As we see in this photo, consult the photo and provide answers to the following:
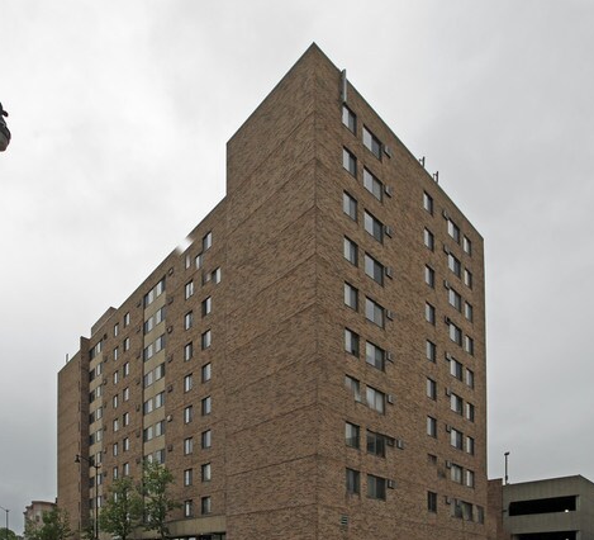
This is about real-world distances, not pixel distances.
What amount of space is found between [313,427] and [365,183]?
1549 cm

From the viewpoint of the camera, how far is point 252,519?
37.3m

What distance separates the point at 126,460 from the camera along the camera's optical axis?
65442mm

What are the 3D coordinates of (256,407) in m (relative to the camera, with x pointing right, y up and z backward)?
(-2.22, -7.52, -38.63)

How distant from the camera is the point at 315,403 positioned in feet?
112

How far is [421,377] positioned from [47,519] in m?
46.4

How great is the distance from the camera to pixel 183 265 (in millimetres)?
58569

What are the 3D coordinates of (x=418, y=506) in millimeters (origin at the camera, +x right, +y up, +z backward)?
(7357, -14287, -42792)

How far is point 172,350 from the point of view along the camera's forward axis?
5776 cm

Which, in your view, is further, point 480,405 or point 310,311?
point 480,405

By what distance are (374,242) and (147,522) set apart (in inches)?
1052

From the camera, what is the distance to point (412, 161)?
50.0 m

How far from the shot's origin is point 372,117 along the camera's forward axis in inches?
1750

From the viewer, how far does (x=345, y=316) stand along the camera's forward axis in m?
37.6

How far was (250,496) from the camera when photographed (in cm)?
3776

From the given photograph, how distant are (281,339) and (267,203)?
8.15 meters

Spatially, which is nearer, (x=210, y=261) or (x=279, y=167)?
(x=279, y=167)

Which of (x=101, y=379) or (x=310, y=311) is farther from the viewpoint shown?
(x=101, y=379)

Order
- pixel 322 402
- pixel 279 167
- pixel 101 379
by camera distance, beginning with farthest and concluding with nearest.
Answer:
1. pixel 101 379
2. pixel 279 167
3. pixel 322 402

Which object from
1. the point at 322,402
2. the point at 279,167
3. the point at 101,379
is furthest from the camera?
the point at 101,379

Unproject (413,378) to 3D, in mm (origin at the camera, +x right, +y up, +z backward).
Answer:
(7336, -6837, -45034)

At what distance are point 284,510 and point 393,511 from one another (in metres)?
7.68

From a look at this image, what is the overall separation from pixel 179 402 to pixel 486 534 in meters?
26.2
